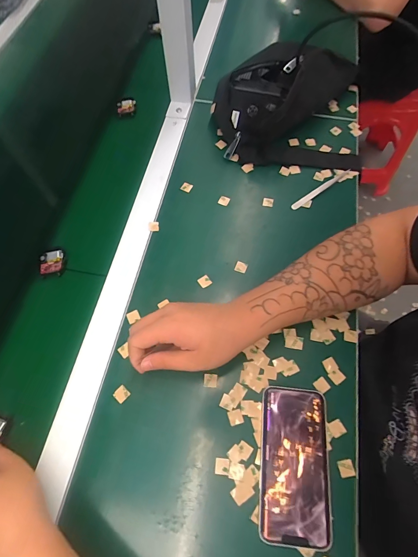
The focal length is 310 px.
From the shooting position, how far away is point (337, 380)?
1.242 feet

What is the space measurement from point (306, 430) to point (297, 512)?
0.252 ft

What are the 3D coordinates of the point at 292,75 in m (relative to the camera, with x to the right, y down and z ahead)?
(0.133, -0.322, 0.500)

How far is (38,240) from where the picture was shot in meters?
0.966

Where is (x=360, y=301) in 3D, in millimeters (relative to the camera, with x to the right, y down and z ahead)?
(179, 27, 372)

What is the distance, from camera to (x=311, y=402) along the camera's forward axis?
0.362 metres

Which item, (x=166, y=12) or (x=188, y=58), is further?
(x=188, y=58)

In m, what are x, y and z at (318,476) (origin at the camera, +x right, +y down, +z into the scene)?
(0.116, 0.208, 0.331)

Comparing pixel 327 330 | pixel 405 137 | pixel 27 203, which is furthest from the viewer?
pixel 405 137

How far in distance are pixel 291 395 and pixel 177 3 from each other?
0.555m

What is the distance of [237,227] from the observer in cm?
48.7

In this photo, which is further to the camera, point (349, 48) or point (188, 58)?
point (349, 48)

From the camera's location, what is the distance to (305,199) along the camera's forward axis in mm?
489

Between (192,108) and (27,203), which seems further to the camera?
(27,203)

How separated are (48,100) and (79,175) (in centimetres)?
18.9

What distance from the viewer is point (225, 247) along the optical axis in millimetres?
498

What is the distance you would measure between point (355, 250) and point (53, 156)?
804 mm

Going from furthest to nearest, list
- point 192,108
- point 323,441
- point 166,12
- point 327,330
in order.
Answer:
point 192,108 → point 166,12 → point 327,330 → point 323,441

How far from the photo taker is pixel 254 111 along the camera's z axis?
1.609 feet

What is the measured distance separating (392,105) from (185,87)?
90.1cm

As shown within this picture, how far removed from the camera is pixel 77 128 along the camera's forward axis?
775 millimetres

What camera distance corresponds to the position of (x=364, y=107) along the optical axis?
1079mm

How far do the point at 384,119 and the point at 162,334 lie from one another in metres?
1.254
